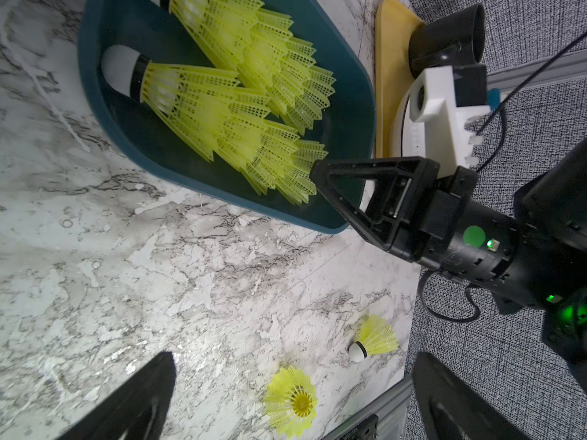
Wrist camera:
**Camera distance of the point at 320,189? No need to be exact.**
about 0.18 meters

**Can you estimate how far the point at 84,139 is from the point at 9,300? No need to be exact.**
about 0.10 meters

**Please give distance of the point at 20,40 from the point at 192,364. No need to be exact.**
about 0.24 meters

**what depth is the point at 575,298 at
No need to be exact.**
about 0.16 meters

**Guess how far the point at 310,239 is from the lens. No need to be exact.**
about 0.32 meters

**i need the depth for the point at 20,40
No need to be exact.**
about 0.13 meters

